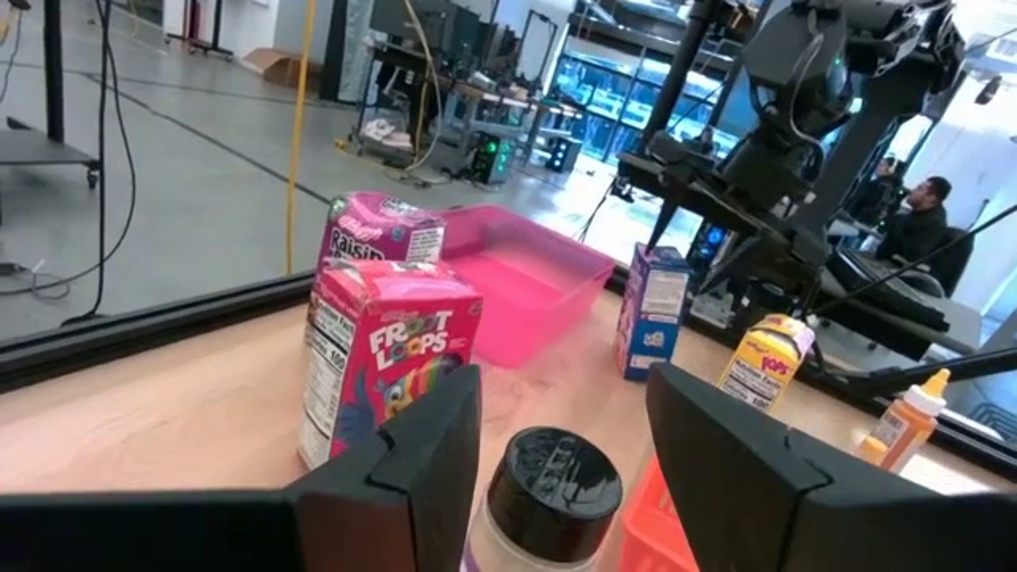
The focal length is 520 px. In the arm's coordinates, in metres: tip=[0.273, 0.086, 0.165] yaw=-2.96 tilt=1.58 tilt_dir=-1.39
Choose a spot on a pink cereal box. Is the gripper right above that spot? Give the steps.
Pink cereal box: pixel (386, 358)
Spot straight below the gripper: below the image
Offset right in the image ≈ -0.049 m
Offset up in the image ≈ 0.128 m
Image right, in the arm's axes = (cos(yaw), sin(yaw)) = (cos(-2.96), sin(-2.96)) = (-0.984, -0.181)
Image up, in the arm's axes = (-sin(yaw), cos(yaw)) = (0.181, -0.984)
Move = offset right * image right + offset up * image up = -0.049 * (-0.984, -0.181) + 0.128 * (0.181, -0.984) = (0.071, -0.117) m
Goal = tip + move = (0.273, 0.086) + (0.071, -0.117) = (0.344, -0.031) m
Distance to move = sqrt(0.071^2 + (-0.117)^2) = 0.137 m
Lined up (within 0.02 m)? 0.137 >= 0.02, so no
